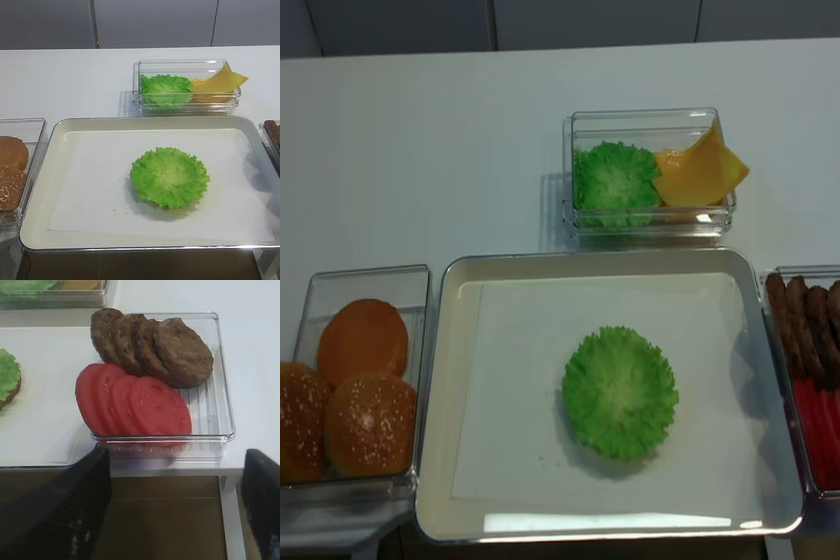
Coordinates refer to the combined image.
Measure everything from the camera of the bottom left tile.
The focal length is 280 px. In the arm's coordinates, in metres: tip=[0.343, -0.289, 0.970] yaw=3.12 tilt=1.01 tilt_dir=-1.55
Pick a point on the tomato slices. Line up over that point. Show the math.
Tomato slices: pixel (136, 405)
Where the gripper would land: (188, 545)
Error right in the picture ~ -0.045 m
Error up in the picture ~ 0.113 m
Picture right, in the arm's axes = (cos(yaw), sin(yaw)) = (cos(3.12), sin(3.12)) = (-1.000, 0.022)
Picture up, in the arm's axes = (-sin(yaw), cos(yaw)) = (-0.022, -1.000)
Move = error right * picture right + error up * picture up = -0.045 * (-1.000, 0.022) + 0.113 * (-0.022, -1.000) = (0.043, -0.114) m
Target = tip + move = (0.343, -0.289) + (0.043, -0.114) = (0.386, -0.403) m
Distance to move = sqrt(0.043**2 + (-0.114)**2) = 0.122 m
Already lined up (within 0.02 m)? 0.122 >= 0.02, so no
